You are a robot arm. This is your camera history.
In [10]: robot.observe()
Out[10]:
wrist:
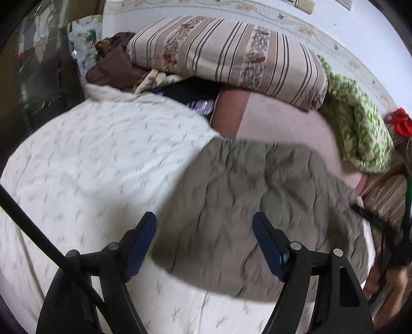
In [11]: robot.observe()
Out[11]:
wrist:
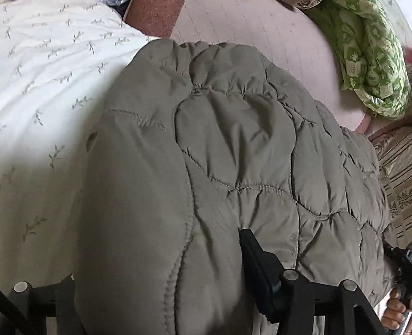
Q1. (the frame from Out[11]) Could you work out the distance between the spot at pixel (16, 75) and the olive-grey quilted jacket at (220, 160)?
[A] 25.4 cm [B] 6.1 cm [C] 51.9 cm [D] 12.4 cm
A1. A

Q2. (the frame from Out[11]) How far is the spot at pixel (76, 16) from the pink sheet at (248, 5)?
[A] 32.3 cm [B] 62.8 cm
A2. A

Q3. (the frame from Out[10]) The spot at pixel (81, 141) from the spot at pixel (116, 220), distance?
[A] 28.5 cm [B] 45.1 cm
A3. A

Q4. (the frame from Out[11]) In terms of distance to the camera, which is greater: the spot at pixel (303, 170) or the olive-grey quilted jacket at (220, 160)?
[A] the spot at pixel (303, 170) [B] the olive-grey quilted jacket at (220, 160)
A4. A

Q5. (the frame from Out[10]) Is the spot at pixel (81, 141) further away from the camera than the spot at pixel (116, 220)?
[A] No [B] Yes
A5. B

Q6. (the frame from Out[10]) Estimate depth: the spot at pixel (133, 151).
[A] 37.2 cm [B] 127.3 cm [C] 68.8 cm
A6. A

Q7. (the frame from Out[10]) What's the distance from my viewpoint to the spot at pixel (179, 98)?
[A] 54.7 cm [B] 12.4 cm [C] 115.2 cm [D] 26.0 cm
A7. A

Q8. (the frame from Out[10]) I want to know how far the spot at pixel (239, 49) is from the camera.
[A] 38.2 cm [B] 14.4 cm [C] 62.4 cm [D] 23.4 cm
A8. A

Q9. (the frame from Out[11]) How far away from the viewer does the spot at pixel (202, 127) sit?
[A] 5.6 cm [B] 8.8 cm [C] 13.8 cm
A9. C

